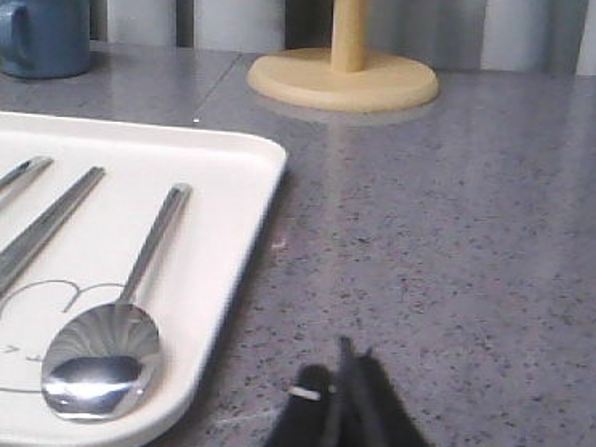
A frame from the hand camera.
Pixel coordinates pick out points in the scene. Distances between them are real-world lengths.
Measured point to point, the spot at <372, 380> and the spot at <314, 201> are 30.6 cm apart.
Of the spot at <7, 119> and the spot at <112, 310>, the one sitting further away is the spot at <7, 119>.
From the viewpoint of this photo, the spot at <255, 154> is 44.8 cm away.
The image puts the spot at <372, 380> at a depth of 10.5 cm.
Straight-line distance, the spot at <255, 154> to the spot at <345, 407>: 35.8 cm.
